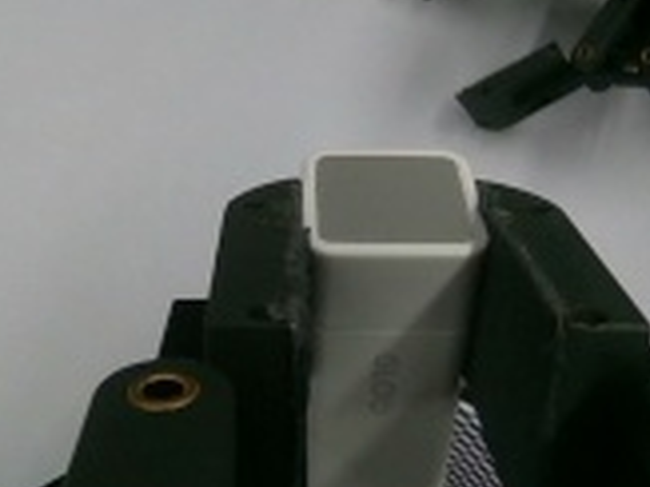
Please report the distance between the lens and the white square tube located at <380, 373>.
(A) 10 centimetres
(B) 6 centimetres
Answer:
A
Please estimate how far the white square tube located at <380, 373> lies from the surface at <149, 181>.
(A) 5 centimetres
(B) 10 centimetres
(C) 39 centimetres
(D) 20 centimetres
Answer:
D
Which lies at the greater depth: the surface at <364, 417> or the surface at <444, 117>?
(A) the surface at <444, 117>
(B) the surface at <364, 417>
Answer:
A
